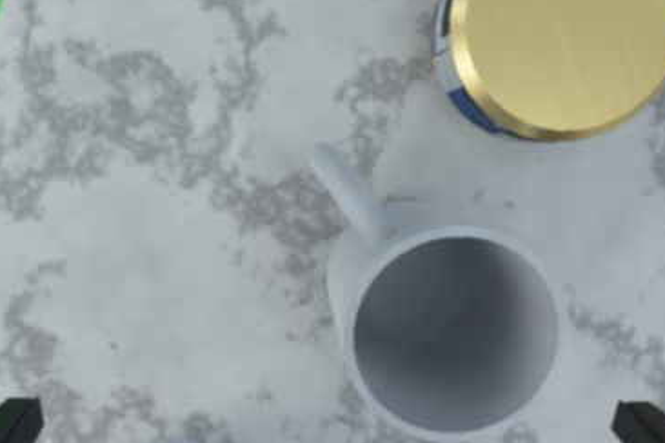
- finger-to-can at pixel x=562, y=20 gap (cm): 16.9
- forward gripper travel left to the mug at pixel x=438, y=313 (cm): 13.0
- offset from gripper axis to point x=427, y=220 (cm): 3.7 right and 0.9 up
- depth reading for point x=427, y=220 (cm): 18.1
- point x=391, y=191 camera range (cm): 24.6
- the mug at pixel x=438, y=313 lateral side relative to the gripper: right
